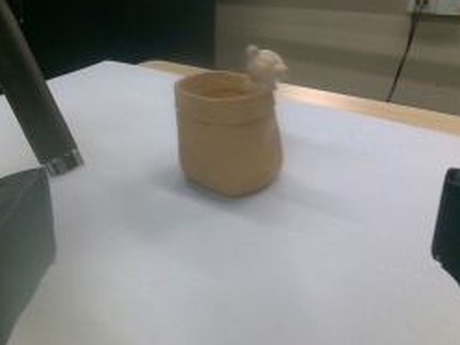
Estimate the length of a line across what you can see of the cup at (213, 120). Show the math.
Physical size ≈ 7.5 cm
Opposite edges: (177, 120), (277, 120)
Size in pixels = 277 - 177 = 100 px
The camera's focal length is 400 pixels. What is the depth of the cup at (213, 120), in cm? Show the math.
Distance = focal length · physical size / size in pixels = 400 · 7.5 / 100 = 30.0 cm
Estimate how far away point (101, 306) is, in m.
0.223
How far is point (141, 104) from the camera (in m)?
0.488
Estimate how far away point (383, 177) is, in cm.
31.8
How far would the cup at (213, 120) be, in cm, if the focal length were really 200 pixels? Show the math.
Distance = focal length · physical size / size in pixels = 200 · 7.5 / 100 = 15.0 cm
